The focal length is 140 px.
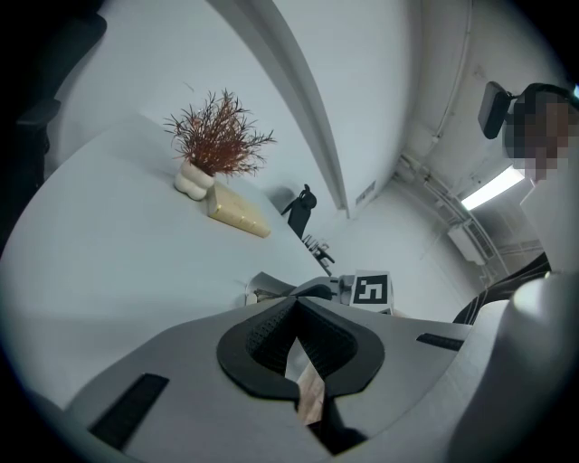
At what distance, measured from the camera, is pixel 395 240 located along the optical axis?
2650 mm

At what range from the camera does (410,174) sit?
2.29 m

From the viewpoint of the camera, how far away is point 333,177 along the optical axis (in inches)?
66.13

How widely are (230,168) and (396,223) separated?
11.342 ft

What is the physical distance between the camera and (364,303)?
17.7 cm

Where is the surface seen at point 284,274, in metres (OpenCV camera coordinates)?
(-0.029, 0.136, 0.418)

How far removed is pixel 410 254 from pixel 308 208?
2749 millimetres

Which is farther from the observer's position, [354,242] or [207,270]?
[354,242]

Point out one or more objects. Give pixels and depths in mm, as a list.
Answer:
- case (265, 290): 267 mm

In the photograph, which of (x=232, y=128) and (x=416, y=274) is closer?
(x=232, y=128)

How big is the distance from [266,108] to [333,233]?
2.93 m

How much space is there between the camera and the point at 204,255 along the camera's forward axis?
23.2 centimetres

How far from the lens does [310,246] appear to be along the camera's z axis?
9.077 ft

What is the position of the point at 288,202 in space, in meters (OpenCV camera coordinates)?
(-0.062, -0.330, 1.533)

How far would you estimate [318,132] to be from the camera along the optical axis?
3.299ft

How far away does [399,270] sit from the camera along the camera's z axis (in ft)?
8.21

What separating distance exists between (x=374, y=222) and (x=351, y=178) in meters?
1.76

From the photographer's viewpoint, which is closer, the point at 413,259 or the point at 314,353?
the point at 314,353
